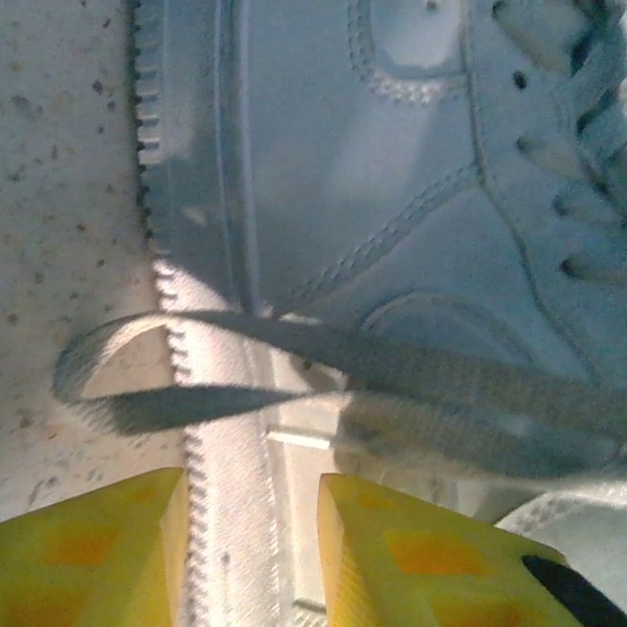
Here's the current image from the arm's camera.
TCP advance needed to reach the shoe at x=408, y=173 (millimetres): 31
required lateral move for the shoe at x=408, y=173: right
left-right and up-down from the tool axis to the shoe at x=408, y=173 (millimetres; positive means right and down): (29, -53)
